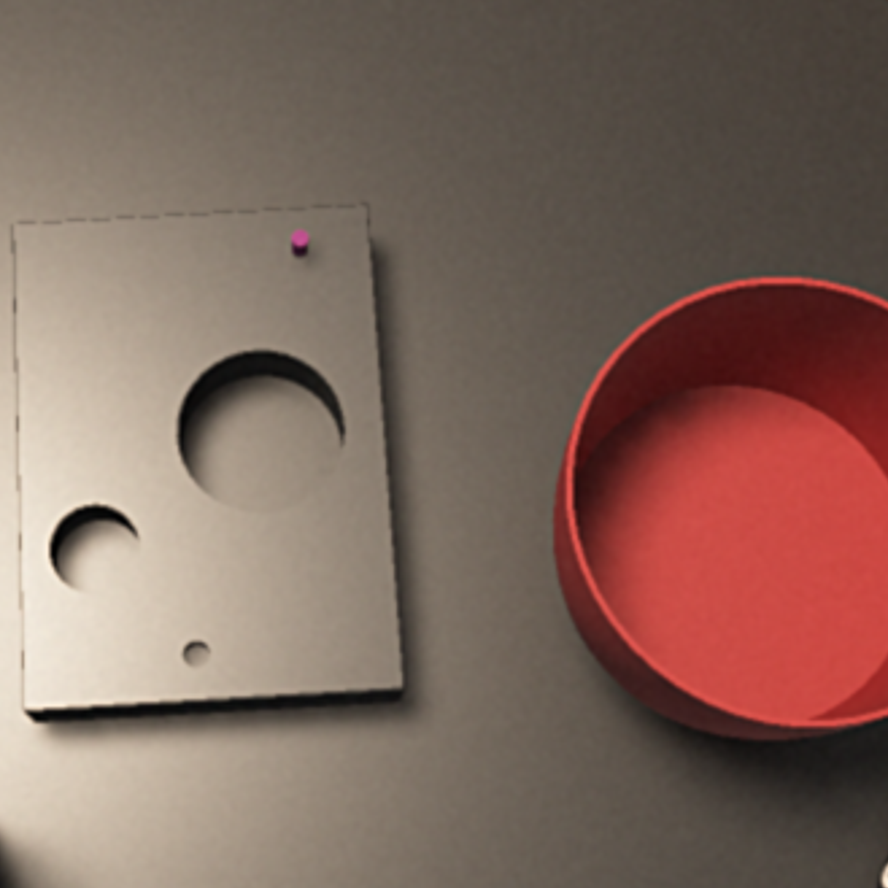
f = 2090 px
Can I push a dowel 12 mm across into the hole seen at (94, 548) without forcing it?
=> yes
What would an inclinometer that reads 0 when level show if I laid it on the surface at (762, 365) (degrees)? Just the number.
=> 81
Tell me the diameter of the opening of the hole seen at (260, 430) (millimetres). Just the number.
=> 43
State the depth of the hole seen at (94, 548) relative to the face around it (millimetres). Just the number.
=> 20
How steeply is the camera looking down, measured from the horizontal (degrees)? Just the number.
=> 75
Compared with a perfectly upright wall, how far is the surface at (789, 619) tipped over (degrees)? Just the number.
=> 90
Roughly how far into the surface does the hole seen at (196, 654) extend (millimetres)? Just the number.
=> 7
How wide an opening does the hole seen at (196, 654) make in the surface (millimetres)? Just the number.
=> 7
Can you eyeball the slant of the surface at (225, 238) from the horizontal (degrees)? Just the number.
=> 0
